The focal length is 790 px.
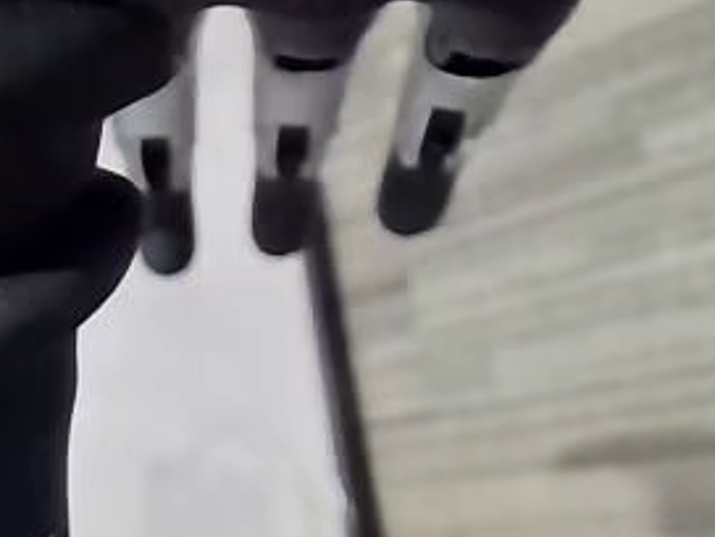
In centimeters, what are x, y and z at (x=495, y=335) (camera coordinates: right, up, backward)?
(10.5, -5.3, -64.7)

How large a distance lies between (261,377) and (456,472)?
0.180 meters

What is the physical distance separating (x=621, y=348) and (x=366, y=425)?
0.696ft

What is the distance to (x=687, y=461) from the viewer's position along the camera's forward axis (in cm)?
57.0

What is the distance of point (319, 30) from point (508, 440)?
1.839 ft

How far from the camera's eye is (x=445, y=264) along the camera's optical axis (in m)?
0.678

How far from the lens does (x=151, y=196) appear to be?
0.514 feet

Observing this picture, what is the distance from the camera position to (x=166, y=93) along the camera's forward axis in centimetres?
13.8

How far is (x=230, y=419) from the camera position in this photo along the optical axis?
54.3 cm

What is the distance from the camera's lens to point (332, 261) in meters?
0.725

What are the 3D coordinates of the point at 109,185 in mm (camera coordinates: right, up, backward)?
(-20, 7, -63)

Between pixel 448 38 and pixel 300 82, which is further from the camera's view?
pixel 300 82

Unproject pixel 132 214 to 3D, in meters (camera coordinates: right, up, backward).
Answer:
(-0.019, 0.005, -0.065)

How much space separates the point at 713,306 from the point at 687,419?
0.077 metres

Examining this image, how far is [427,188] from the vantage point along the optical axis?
0.696 ft

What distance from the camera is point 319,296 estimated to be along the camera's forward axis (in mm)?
688

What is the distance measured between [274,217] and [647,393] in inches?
17.95

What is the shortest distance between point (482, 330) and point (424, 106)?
1.627 ft

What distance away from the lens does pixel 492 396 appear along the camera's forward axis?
2.103 ft
